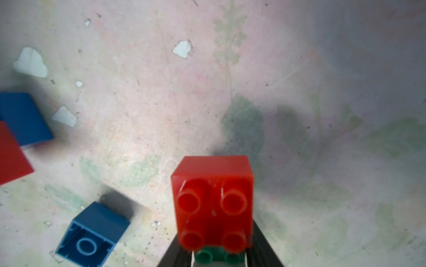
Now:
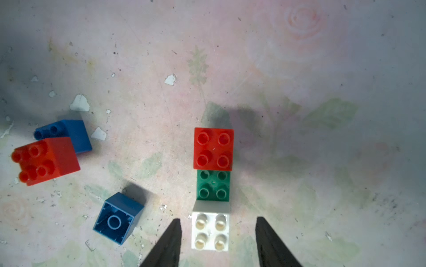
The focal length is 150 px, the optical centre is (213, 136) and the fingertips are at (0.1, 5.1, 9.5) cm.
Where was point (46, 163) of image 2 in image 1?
out of view
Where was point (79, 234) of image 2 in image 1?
[40, 243]
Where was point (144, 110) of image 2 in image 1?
[137, 92]
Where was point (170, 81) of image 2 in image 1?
[182, 52]
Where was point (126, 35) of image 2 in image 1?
out of view
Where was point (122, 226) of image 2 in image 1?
[97, 253]
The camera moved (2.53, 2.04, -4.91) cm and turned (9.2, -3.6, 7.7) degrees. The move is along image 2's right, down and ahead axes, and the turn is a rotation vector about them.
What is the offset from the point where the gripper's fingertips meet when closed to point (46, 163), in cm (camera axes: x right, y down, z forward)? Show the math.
Same point in image 1: out of view, so can't triangulate
Depth ≈ 11.8 cm
Right of the camera = (x − centre x) × depth ÷ focal length = (46 − 213) × 11.8 ÷ 150 = -13.1 cm
Down from the camera = (y − centre y) × depth ÷ focal length = (163 − 136) × 11.8 ÷ 150 = 2.1 cm
From the fingertips = (right, down, depth) − fingertips = (-13.1, 2.1, 11.8) − (0.1, 5.1, 9.5) = (-13.2, -3.0, 2.3) cm
If I closed now, would that point be between the fingertips? no
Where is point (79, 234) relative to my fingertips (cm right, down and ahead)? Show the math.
Same point in image 1: (40, 243)
Lens distortion: small
With the camera's turn undone = (40, 243) rotated by (-9.2, 3.6, -7.7) degrees = (55, 300)
Shift in y = 300 − 234 = 66 px
Pixels from centre = 300 − 136 = 164 px
Depth = (focal length × move down − pixels from centre × move ahead) ÷ shift = (150 × 2.04 − 164 × (-4.91)) ÷ 66 = (306 − (-805.24)) ÷ 66 = 1111.24 ÷ 66 = 16.8 cm
Right of the camera ≈ -15.1 cm
Down from the camera ≈ 10.3 cm
From the fingertips = (right, down, depth) − fingertips = (-15.1, 10.3, 16.8) − (0.1, 5.1, 9.5) = (-15.2, 5.2, 7.3) cm
If I closed now, would that point be between the fingertips? no
